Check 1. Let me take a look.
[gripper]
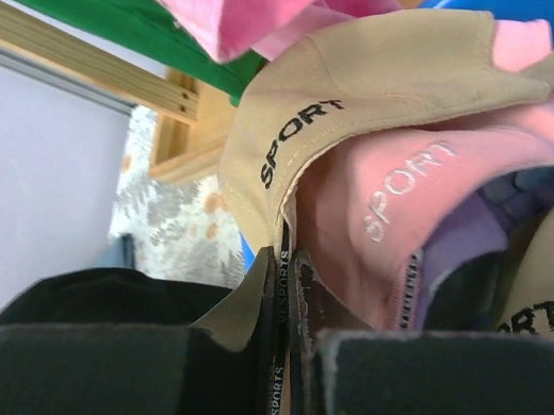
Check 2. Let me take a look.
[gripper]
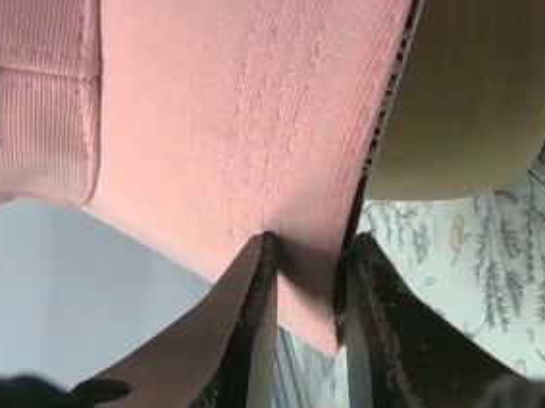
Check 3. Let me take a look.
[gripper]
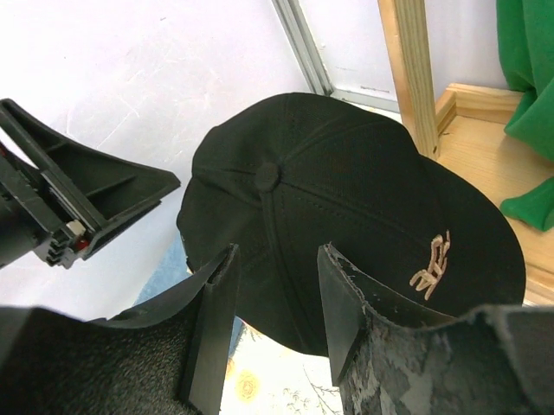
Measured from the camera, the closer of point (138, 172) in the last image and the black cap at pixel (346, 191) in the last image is the black cap at pixel (346, 191) in the last image.
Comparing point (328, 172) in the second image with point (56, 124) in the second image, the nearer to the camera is point (328, 172) in the second image.
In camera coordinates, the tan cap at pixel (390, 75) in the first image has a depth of 17.6 cm.
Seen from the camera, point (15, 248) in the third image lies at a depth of 20.3 cm.
